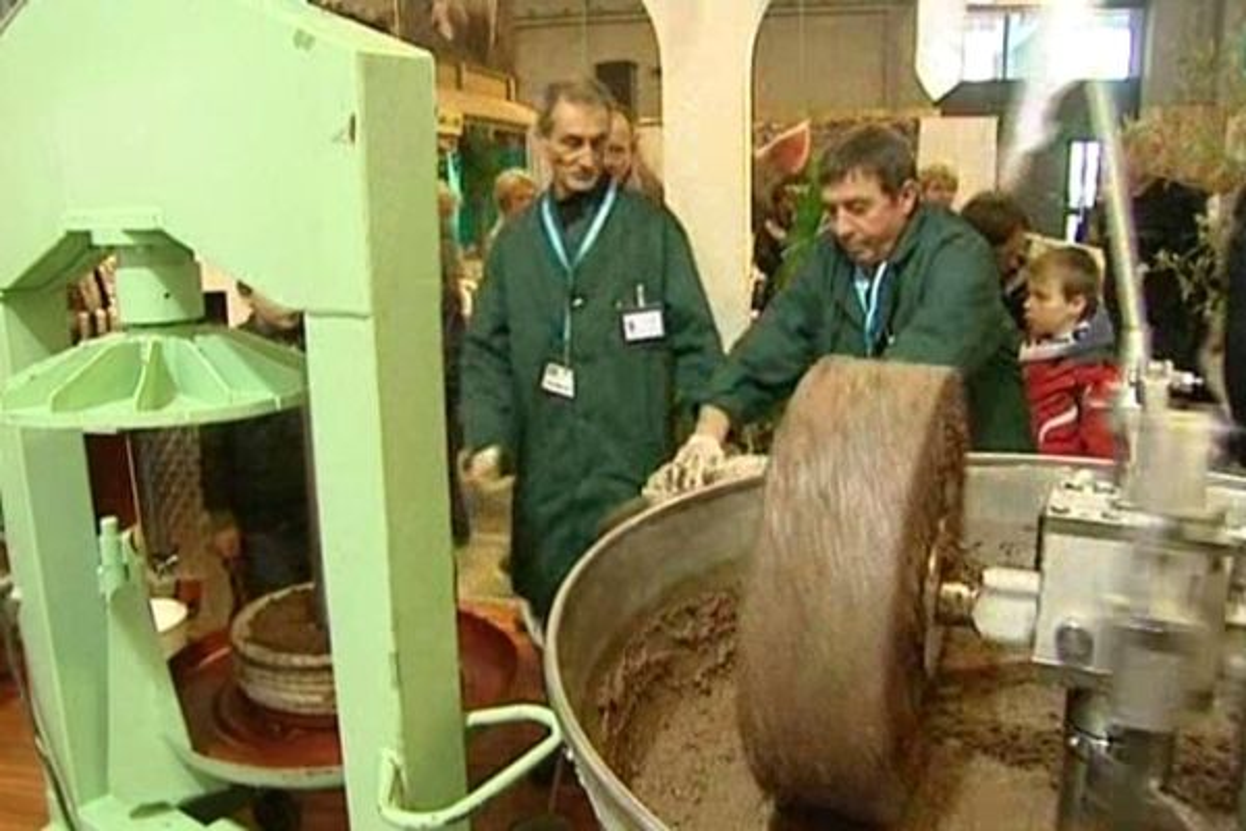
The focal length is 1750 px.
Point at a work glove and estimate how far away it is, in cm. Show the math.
Pixel: (686, 468)
Edge pixels: (646, 497), (719, 443)
Size in pixels = sqrt((719 - 646)**2 + (497 - 443)**2) = 91 px
True size ~ 15.4 cm
Distance = focal length * true size / size in pixels = 1750 * 15.4 / 91 = 296.2 cm
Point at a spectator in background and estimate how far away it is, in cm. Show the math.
Pixel: (453, 352)
Edge pixels: (441, 181), (457, 543)
Size in pixels = sqrt((457 - 441)**2 + (543 - 181)**2) = 362 px
True size ~ 94.2 cm
Distance = focal length * true size / size in pixels = 1750 * 94.2 / 362 = 455.4 cm
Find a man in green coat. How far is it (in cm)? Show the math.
Pixel: (580, 347)
Edge pixels: (543, 618), (605, 94)
Size in pixels = sqrt((605 - 543)**2 + (618 - 94)**2) = 528 px
True size ~ 120.9 cm
Distance = focal length * true size / size in pixels = 1750 * 120.9 / 528 = 400.7 cm
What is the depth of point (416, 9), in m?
5.292
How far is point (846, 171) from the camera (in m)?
3.431
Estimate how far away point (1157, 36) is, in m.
4.541
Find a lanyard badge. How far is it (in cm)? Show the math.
Pixel: (563, 368)
Edge pixels: (557, 395), (611, 183)
Size in pixels = sqrt((611 - 557)**2 + (395 - 183)**2) = 219 px
True size ~ 50.1 cm
Distance = focal length * true size / size in pixels = 1750 * 50.1 / 219 = 400.3 cm
